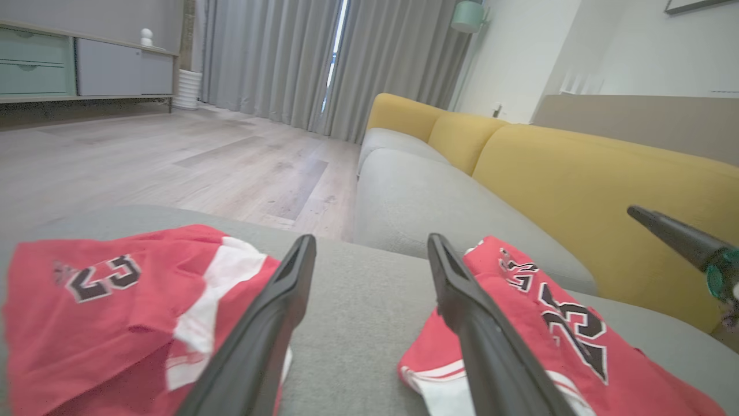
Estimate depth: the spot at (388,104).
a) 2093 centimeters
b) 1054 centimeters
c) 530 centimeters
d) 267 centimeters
d) 267 centimeters
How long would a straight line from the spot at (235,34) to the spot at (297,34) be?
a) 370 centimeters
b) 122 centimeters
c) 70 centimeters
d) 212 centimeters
c) 70 centimeters
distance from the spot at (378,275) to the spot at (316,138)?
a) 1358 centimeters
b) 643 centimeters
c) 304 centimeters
c) 304 centimeters
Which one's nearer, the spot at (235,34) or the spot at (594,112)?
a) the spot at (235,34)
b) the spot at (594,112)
b) the spot at (594,112)
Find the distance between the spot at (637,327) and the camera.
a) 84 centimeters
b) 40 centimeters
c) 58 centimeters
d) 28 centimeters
b) 40 centimeters
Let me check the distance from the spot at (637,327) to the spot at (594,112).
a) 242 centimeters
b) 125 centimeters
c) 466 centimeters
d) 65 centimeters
b) 125 centimeters
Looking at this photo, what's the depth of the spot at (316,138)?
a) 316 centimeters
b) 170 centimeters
a) 316 centimeters
